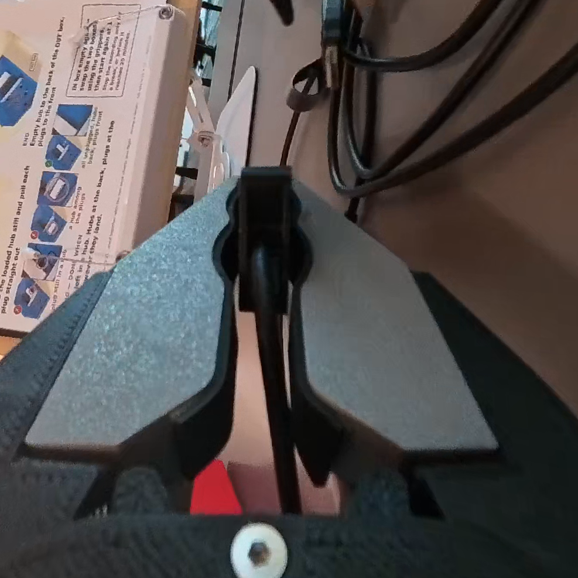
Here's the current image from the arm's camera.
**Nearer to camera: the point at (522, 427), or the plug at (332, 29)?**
the point at (522, 427)

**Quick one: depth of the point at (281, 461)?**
9.8 cm

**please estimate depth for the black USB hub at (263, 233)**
10.0 cm

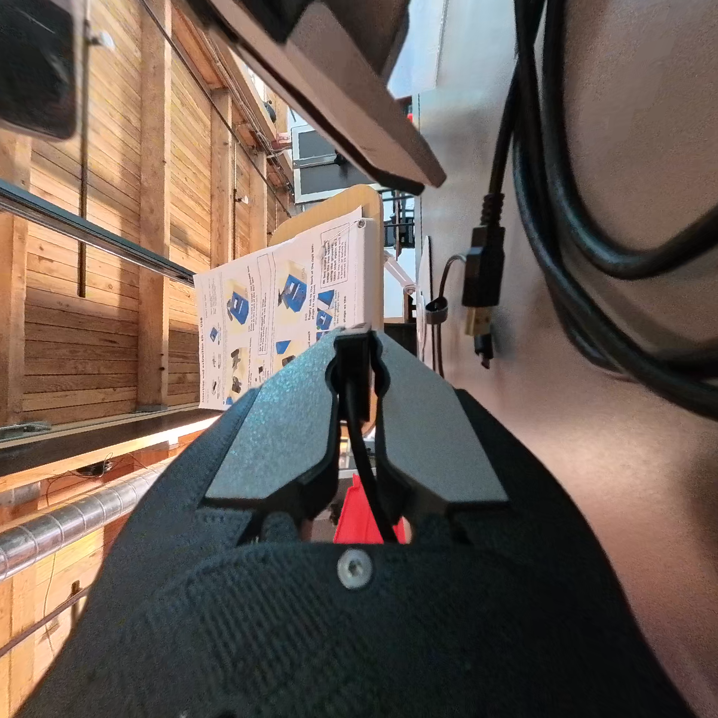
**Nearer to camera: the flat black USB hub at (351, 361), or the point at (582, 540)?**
the point at (582, 540)

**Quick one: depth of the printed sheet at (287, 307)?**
47.5 cm

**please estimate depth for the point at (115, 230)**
292.4 cm

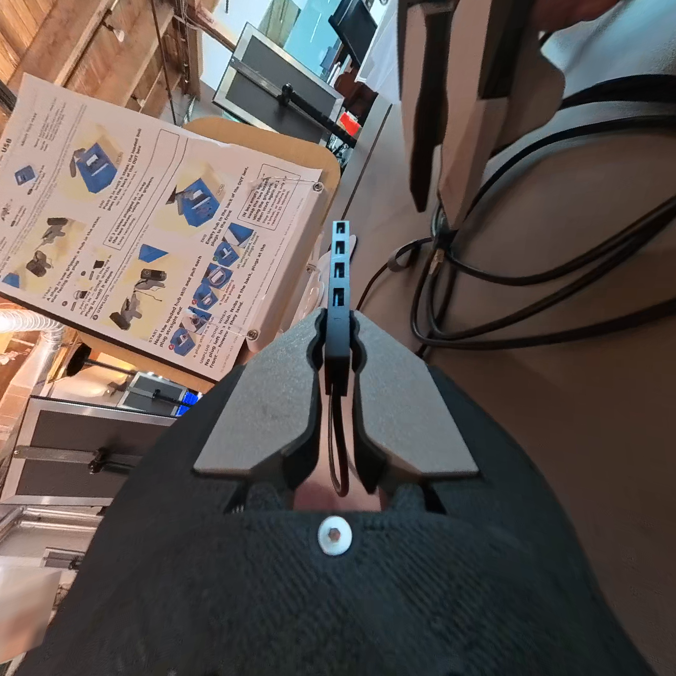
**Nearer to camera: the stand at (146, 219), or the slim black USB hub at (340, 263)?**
the slim black USB hub

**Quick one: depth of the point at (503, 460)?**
6.6 cm

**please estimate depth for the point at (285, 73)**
79.2 cm

